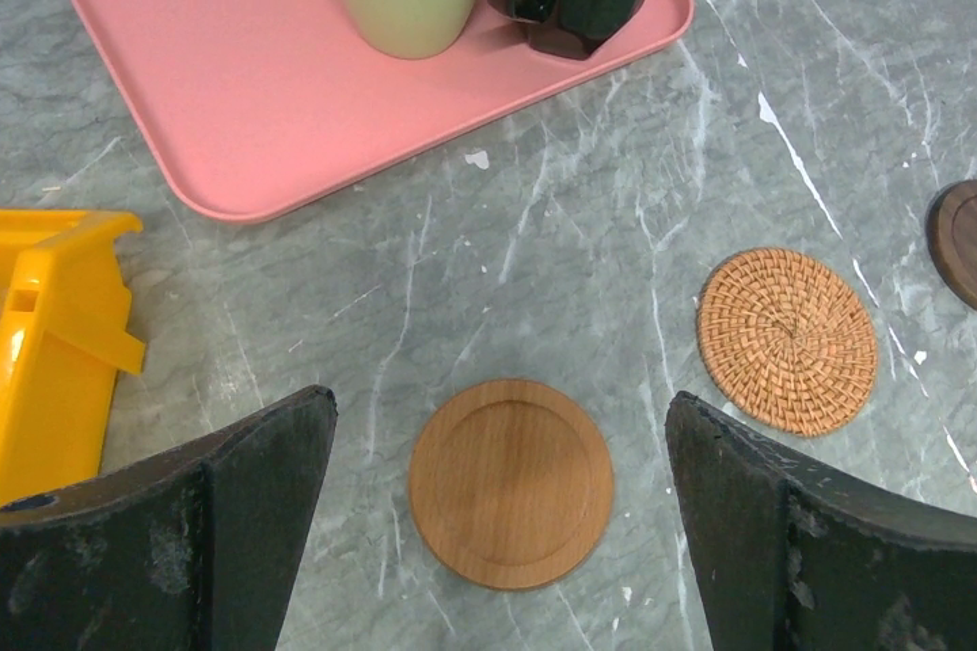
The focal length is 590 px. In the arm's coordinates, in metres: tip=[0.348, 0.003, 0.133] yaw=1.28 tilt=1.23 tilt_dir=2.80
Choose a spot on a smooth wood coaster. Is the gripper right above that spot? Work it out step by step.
Smooth wood coaster: at (512, 475)
Where the gripper would land: (472, 455)
Error right in the picture ≈ 0.018 m
Error up in the picture ≈ -0.008 m
Picture right, in the arm's axes = (cos(yaw), sin(yaw)) = (cos(1.28), sin(1.28)) = (0.287, 0.958)
Picture up, in the arm's axes = (-sin(yaw), cos(yaw)) = (-0.958, 0.287)
Move = error right × picture right + error up × picture up = 0.018 × (0.287, 0.958) + (-0.008) × (-0.958, 0.287) = (0.013, 0.015) m
Target = tip + move = (0.348, 0.003) + (0.013, 0.015) = (0.361, 0.018) m
Distance to move = √(0.013² + 0.015²) = 0.01985 m
Lined up (within 0.02 m)? 0.01985 < 0.02, so yes
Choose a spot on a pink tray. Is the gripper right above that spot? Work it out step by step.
Pink tray: at (276, 111)
Where the gripper would land: (472, 455)
Error right in the picture ≈ -0.106 m
Error up in the picture ≈ 0.168 m
Picture right, in the arm's axes = (cos(yaw), sin(yaw)) = (cos(1.28), sin(1.28)) = (0.287, 0.958)
Picture up, in the arm's axes = (-sin(yaw), cos(yaw)) = (-0.958, 0.287)
Move = error right × picture right + error up × picture up = -0.106 × (0.287, 0.958) + 0.168 × (-0.958, 0.287) = (-0.191, -0.053) m
Target = tip + move = (0.348, 0.003) + (-0.191, -0.053) = (0.157, -0.050) m
Distance to move = √((-0.191)² + (-0.053)²) = 0.198 m
Lined up (within 0.02 m)? 0.198 ≥ 0.02, so no
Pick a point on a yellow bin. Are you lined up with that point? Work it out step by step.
Yellow bin: at (33, 254)
Where the gripper would land: (472, 455)
Error right in the picture ≈ -0.144 m
Error up in the picture ≈ 0.049 m
Picture right, in the arm's axes = (cos(yaw), sin(yaw)) = (cos(1.28), sin(1.28)) = (0.287, 0.958)
Picture up, in the arm's axes = (-sin(yaw), cos(yaw)) = (-0.958, 0.287)
Move = error right × picture right + error up × picture up = -0.144 × (0.287, 0.958) + 0.049 × (-0.958, 0.287) = (-0.088, -0.124) m
Target = tip + move = (0.348, 0.003) + (-0.088, -0.124) = (0.260, -0.121) m
Distance to move = √((-0.088)² + (-0.124)²) = 0.152 m
Lined up (within 0.02 m)? 0.152 ≥ 0.02, so no
